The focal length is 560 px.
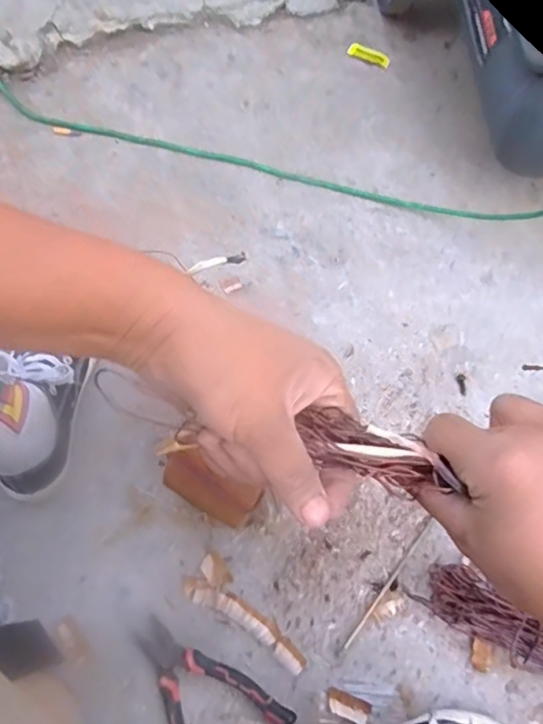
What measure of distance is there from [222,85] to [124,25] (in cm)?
16.8

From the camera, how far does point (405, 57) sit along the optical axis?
89.1 centimetres

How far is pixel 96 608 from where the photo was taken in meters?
0.62

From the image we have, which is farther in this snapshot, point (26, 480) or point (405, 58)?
point (405, 58)

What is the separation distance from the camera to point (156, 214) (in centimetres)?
77.2

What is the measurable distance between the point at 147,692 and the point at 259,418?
0.51 m

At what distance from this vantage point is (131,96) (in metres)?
0.83

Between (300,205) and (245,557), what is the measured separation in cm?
47.8

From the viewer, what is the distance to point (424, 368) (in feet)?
2.42

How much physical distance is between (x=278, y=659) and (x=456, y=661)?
20.6 cm

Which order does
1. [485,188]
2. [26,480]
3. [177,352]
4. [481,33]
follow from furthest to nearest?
[485,188]
[481,33]
[26,480]
[177,352]

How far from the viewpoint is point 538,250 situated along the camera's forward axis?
2.649 ft

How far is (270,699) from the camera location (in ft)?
1.96

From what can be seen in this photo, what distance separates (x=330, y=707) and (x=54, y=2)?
1.00 meters

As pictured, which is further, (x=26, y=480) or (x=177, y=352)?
(x=26, y=480)

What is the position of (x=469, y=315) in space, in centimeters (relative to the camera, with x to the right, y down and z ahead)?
(27.0, -6.4, 76.0)

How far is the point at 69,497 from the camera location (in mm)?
648

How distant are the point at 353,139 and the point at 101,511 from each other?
2.072ft

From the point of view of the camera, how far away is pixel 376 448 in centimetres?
26.1

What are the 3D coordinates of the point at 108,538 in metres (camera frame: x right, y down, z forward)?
(-0.188, 0.204, 0.641)

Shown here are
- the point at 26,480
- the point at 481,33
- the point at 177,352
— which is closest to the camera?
the point at 177,352

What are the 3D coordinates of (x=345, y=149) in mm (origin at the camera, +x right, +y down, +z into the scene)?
(110, -317, 833)

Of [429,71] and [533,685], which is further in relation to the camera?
[429,71]
